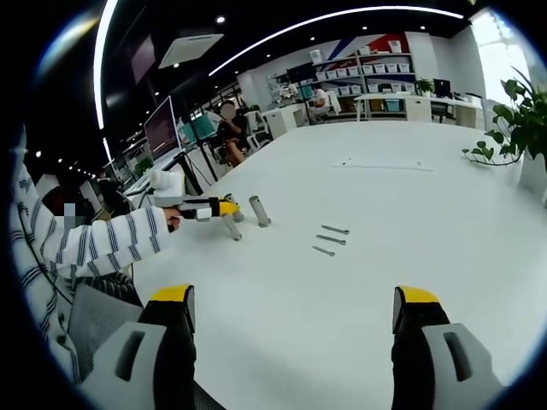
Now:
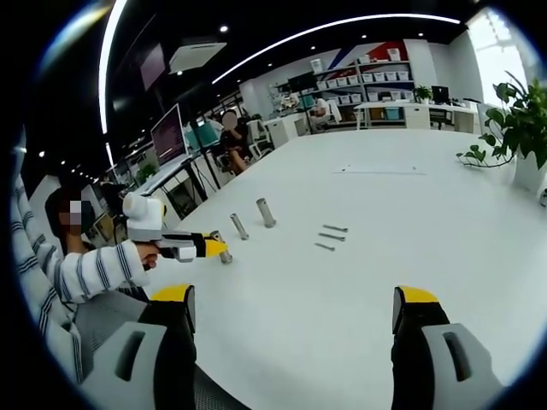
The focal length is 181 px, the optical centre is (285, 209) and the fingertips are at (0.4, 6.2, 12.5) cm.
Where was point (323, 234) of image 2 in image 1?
[322, 236]
